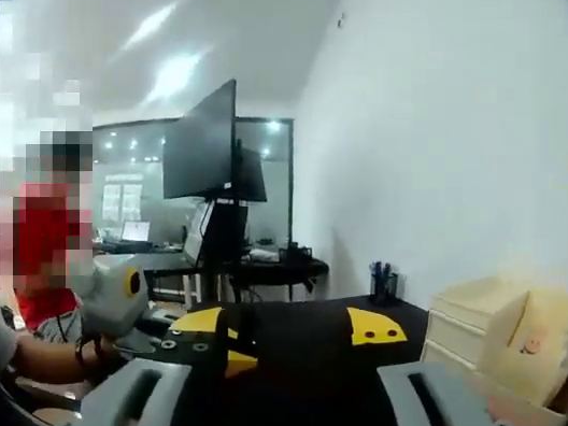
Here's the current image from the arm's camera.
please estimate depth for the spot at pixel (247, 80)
6.6 feet
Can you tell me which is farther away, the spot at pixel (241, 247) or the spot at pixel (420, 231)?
the spot at pixel (241, 247)
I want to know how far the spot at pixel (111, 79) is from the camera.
5.2 feet
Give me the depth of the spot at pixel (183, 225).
8.4 feet
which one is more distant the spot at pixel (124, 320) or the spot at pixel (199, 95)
the spot at pixel (199, 95)
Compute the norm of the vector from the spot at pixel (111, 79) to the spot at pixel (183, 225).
6.4 feet
